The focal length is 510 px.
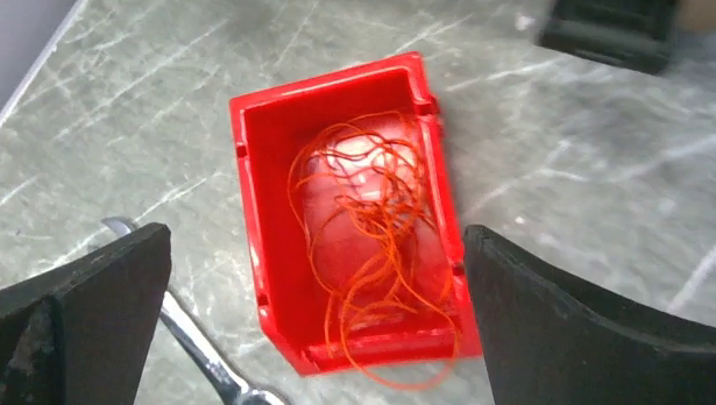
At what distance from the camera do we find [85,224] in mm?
417

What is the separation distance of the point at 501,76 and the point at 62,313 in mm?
319

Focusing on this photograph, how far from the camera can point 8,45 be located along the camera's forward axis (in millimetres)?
445

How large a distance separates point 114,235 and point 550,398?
0.393 m

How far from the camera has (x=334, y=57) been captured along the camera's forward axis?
0.375 metres

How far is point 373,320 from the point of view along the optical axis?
0.347 meters

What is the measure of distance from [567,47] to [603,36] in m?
0.013

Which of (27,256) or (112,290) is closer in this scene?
(112,290)

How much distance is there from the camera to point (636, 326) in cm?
7.6

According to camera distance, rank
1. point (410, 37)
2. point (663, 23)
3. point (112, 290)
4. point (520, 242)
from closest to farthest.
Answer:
point (112, 290)
point (663, 23)
point (520, 242)
point (410, 37)

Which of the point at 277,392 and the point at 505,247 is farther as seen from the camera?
the point at 277,392

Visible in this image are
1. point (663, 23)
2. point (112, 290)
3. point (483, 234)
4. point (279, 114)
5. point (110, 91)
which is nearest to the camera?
point (112, 290)

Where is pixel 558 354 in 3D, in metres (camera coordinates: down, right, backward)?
(0.026, 0.034, -0.089)

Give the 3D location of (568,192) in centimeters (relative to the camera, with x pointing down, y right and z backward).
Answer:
(-0.7, 13.7, -33.6)

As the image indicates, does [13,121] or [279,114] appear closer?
[279,114]

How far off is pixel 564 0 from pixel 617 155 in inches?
6.15

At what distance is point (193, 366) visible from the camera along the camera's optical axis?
389mm

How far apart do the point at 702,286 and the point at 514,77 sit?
0.173 metres

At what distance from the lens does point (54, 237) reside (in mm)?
423

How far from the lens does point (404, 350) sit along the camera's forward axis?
1.036ft

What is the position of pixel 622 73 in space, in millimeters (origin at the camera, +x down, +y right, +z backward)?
(-84, 172, -332)

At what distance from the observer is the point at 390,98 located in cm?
32.4

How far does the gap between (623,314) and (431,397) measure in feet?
0.948
